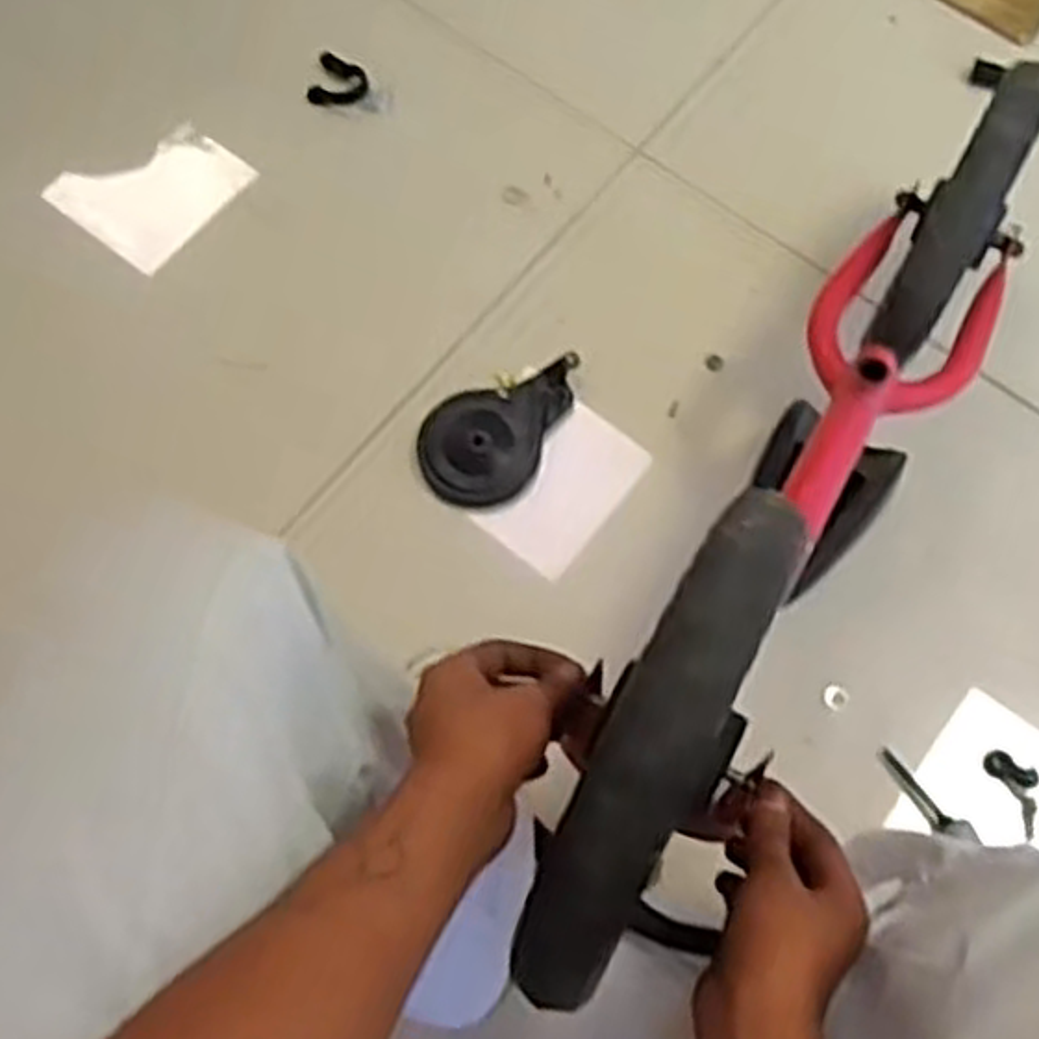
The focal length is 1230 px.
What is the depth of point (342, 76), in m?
1.201
